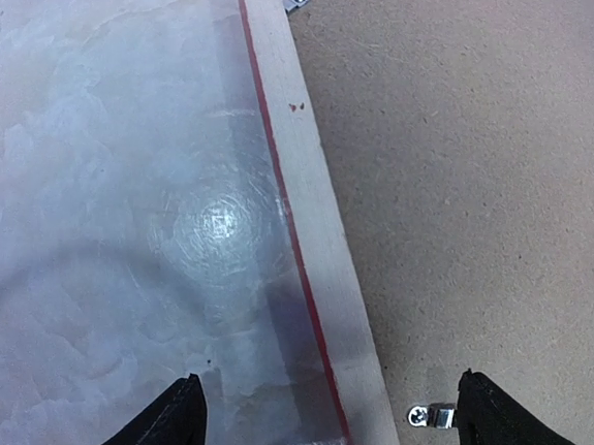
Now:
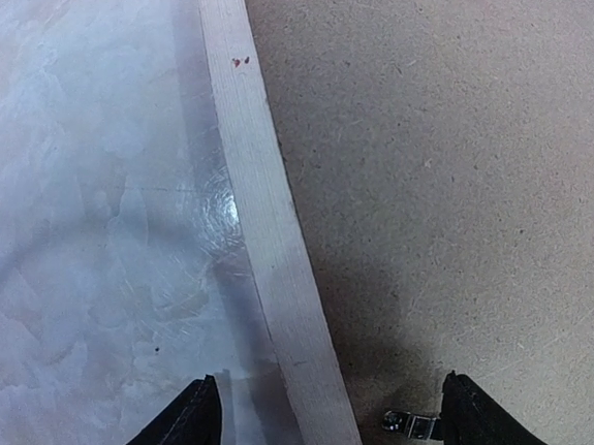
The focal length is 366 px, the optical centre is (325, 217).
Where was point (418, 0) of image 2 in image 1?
[439, 54]
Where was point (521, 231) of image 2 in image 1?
[519, 257]
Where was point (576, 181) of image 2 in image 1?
[564, 214]
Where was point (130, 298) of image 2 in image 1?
[184, 315]
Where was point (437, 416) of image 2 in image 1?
[454, 411]
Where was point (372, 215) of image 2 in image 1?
[403, 244]
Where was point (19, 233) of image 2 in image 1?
[62, 251]
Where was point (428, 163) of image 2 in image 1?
[447, 201]
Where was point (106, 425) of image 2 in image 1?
hidden
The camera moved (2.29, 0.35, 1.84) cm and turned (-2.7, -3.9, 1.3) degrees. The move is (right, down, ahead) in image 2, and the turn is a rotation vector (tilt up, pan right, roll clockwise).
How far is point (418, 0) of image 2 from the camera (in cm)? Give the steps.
In image 1: (439, 54)
Lens distortion: too large to triangulate
Depth by eye ≈ 12.2 cm
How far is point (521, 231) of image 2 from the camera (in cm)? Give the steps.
In image 1: (519, 257)
Lens distortion: too large to triangulate
Depth by eye ≈ 11.3 cm
